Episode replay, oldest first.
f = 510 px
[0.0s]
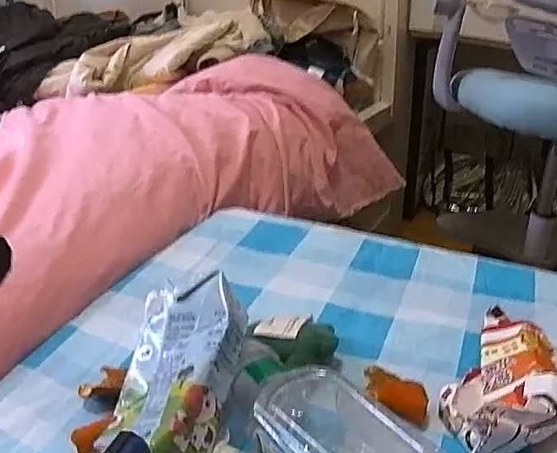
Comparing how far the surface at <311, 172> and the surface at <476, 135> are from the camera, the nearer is the surface at <311, 172>.
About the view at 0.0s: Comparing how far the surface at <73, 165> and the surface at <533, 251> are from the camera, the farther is the surface at <533, 251>.
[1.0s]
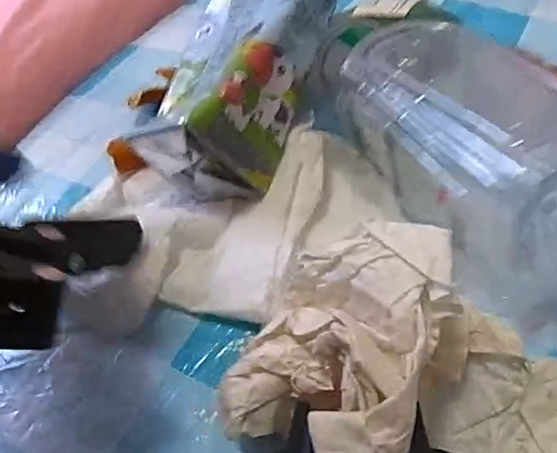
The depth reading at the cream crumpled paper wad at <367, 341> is 11.3 cm.
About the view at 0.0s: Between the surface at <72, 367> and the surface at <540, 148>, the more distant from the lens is the surface at <540, 148>.
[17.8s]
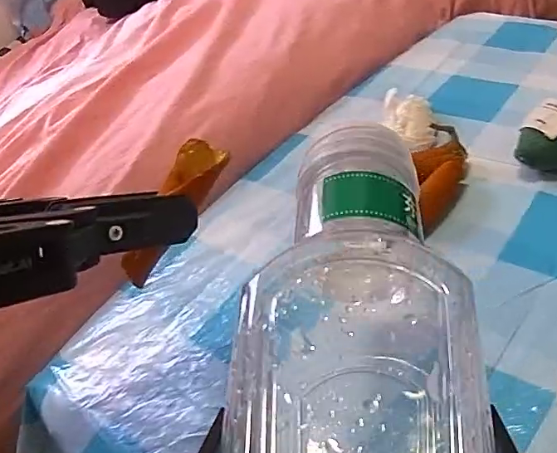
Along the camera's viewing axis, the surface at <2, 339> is 29.2 cm out.
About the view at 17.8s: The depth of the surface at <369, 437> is 9.3 cm.
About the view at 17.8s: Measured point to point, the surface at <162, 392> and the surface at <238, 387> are 14.4 cm apart.
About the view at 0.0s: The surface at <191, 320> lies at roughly 29.3 cm from the camera.
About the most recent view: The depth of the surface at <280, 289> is 11.9 cm.
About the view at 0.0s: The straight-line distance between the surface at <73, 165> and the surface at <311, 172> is 34.3 cm.
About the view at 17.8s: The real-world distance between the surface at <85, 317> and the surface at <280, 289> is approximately 23.1 cm.
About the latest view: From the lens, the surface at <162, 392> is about 23.8 cm away.
